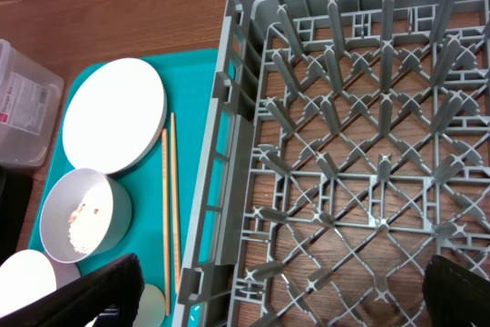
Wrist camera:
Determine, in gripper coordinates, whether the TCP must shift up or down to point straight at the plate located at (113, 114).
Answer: Down.
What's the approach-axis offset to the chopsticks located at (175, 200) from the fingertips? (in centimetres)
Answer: 24.9 cm.
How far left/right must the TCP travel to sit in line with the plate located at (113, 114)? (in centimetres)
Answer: Left: 25.7 cm.
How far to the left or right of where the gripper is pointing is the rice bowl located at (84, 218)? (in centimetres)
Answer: Left: 27.2 cm.
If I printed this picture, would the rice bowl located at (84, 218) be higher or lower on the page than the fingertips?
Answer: Higher.
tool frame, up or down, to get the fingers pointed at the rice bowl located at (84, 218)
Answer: Down.
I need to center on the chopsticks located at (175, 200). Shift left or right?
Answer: Left.
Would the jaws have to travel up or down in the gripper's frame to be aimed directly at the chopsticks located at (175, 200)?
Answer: Down.
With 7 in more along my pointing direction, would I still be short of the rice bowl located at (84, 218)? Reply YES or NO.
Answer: YES.
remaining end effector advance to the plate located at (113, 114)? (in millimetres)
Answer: 362 mm.
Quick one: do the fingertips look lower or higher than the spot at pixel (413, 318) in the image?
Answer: Higher.
